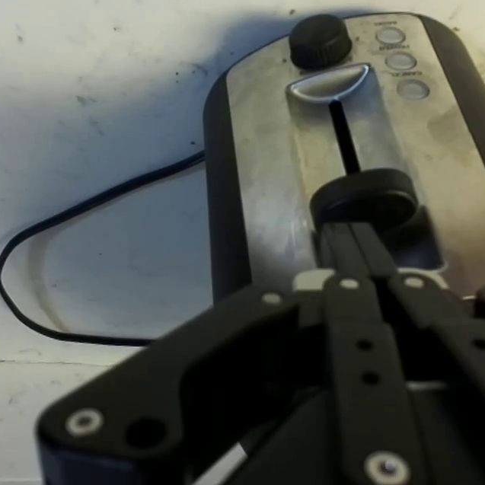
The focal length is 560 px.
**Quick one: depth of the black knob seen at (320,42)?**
250 mm

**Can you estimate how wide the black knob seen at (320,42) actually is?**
27 mm

